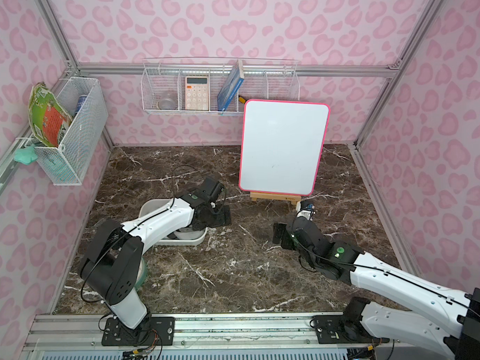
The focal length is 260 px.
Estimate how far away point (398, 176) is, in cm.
101.6
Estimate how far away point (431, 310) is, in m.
0.445
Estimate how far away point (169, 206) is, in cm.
59.1
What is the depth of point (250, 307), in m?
0.793
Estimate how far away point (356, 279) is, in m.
0.539
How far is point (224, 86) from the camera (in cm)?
98.3
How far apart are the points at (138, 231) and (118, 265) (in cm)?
7.0
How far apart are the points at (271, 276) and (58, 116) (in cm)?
84.3
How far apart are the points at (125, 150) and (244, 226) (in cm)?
65.8
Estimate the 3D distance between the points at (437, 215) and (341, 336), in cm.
49.0
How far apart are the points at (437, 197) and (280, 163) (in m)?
0.511
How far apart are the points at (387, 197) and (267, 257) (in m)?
0.597
